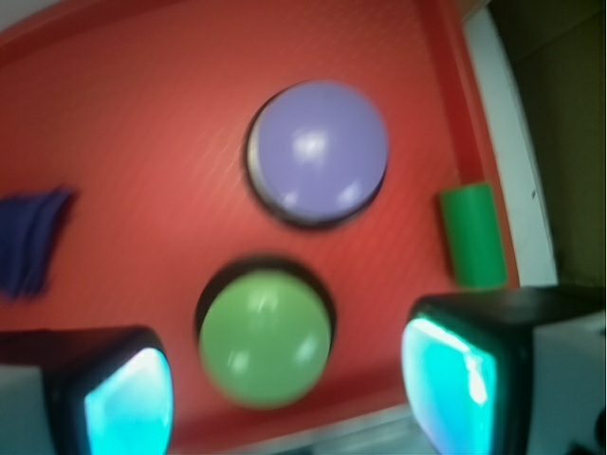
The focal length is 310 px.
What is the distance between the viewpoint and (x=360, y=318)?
202mm

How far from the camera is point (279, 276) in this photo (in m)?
0.169

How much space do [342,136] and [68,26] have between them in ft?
0.634

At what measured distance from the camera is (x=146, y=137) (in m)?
0.193

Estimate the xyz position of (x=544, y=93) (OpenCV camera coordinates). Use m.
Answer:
(0.177, -0.096, 0.198)

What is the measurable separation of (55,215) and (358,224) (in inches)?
7.44

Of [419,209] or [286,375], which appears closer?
[286,375]

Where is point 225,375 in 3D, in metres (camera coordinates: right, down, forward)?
(-0.034, 0.078, 0.167)

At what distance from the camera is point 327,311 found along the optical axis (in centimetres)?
18.1

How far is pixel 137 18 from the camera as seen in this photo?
191 mm

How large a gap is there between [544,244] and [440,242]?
0.085 m

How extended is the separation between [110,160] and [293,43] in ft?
0.454

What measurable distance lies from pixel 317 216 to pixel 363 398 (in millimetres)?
128

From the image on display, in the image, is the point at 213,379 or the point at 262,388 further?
the point at 213,379

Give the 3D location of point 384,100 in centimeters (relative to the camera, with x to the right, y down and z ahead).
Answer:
(6.2, -8.5, 19.9)

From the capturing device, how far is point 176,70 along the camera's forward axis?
0.634 feet

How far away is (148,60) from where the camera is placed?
192 millimetres

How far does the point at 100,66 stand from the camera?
0.625ft

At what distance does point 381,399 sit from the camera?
203 millimetres

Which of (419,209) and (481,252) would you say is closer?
(481,252)

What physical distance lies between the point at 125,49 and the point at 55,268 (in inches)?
5.82
